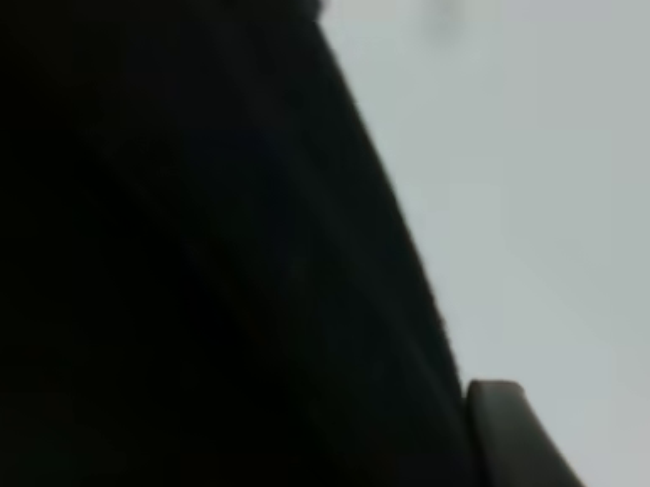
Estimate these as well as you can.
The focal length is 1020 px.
Input: Estimate how far the spot at pixel [556, 302] lies from the spot at pixel [539, 117] in the physical scene. Answer in centimetres. Number only.
Output: 5.5
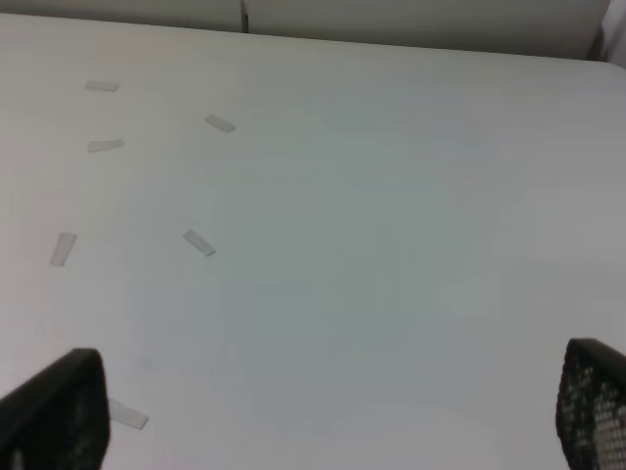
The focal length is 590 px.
Input: Estimate how far the spot at pixel [371, 203] lies from the spot at pixel [343, 201] in the physical scene. Answer in centimetres. Number only.
Output: 2.4
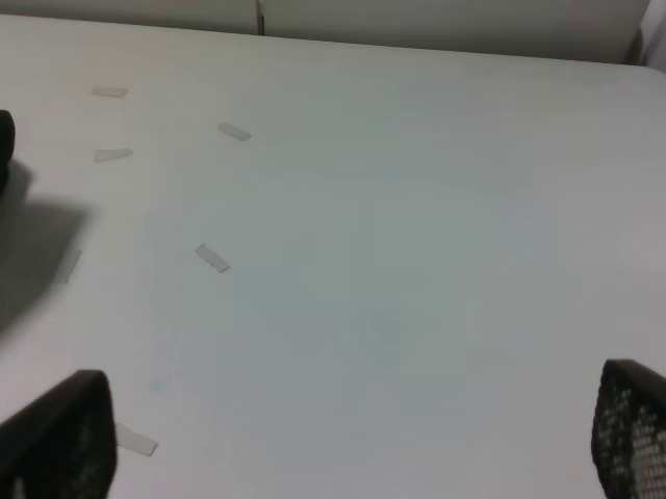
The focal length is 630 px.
Input: Estimate how far the spot at pixel [301, 49] lies from the spot at pixel [467, 126] in the physical scene. Answer in centimetres. Number only.
Output: 19.9
